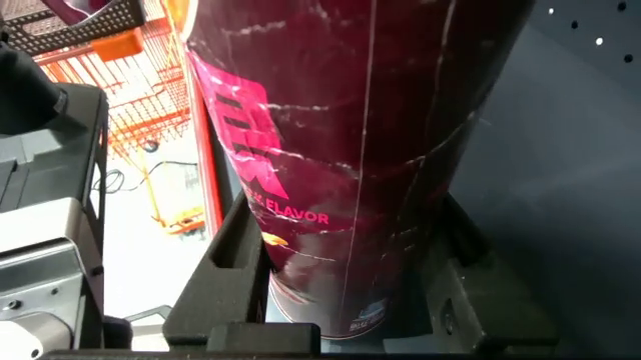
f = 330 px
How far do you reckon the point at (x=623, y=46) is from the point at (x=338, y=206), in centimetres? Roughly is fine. 28 centimetres.
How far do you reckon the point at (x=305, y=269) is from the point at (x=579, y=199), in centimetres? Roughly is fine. 21 centimetres.
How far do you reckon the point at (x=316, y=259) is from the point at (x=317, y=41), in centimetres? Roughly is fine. 5 centimetres.
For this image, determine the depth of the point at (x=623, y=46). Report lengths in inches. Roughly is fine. 9 inches.
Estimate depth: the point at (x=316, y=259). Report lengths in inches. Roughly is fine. 3 inches.
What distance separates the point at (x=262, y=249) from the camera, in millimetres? 90 millimetres.
